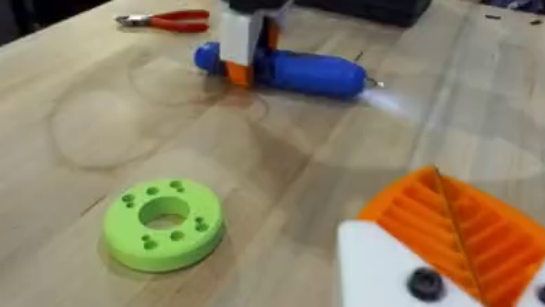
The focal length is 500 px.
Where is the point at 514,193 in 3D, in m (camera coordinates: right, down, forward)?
(0.224, 0.037, 0.444)

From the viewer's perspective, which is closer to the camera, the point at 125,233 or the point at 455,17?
the point at 125,233

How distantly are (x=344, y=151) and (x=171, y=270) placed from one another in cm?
21.1

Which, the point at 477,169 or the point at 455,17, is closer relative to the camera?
the point at 477,169

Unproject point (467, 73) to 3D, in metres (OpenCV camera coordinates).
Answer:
(0.261, -0.107, 0.649)

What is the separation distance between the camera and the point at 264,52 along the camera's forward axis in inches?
23.18

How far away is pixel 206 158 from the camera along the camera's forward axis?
1.584ft

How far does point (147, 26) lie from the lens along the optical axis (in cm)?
74.9

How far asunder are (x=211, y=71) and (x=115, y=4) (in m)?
0.293

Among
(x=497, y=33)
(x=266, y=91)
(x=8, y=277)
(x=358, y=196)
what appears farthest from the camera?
(x=497, y=33)

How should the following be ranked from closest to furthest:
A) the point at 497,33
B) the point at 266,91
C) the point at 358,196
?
the point at 358,196, the point at 266,91, the point at 497,33

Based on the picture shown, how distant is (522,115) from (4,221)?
1.746 ft

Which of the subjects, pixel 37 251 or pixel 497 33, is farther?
pixel 497 33

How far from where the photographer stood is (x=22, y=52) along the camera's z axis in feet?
2.187

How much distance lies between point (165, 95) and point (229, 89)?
73 mm

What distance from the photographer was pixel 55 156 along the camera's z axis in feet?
1.583

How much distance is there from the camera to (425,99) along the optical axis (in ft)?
1.924

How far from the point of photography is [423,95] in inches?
23.46

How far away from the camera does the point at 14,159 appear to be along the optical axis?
478 mm

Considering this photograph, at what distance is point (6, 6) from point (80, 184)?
3.250m

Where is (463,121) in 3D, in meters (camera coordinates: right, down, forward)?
(0.217, -0.037, 0.549)

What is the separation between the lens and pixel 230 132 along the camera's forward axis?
522 millimetres

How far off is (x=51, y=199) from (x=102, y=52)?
29.6 cm
